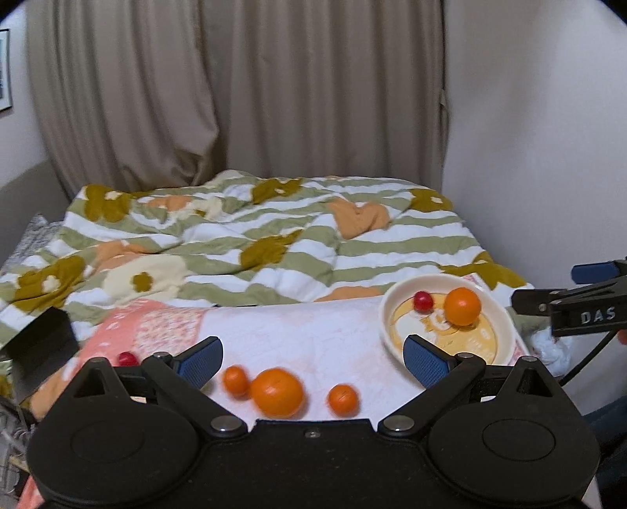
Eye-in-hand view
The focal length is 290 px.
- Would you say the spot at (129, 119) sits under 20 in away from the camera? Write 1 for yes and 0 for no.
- 0
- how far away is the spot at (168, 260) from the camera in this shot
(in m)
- around 0.796 m
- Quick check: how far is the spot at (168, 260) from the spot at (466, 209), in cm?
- around 119.8 cm
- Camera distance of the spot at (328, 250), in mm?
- around 837 mm
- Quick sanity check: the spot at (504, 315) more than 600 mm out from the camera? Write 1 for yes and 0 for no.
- 0
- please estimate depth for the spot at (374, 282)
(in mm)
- around 716 mm
